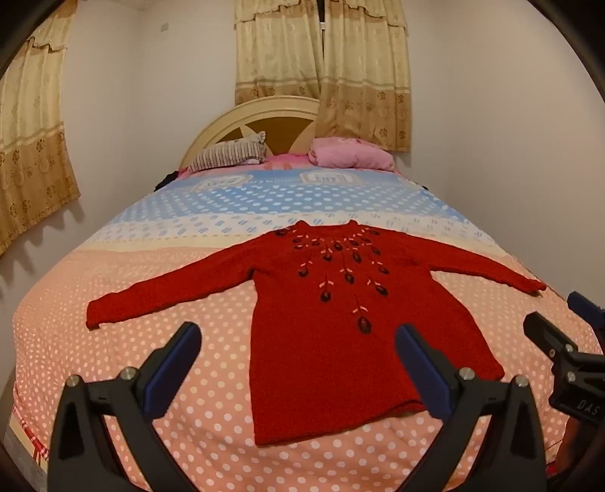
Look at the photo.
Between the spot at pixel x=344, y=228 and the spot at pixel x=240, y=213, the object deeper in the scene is the spot at pixel x=240, y=213.
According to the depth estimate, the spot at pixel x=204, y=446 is 0.183 m from the camera.
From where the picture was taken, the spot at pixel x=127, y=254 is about 0.550 m away.
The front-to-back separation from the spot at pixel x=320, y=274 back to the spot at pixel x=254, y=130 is 1.287 m.
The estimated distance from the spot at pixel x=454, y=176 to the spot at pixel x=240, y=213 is 2.059 m.
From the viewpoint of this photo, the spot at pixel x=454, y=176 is 1.727 m away.
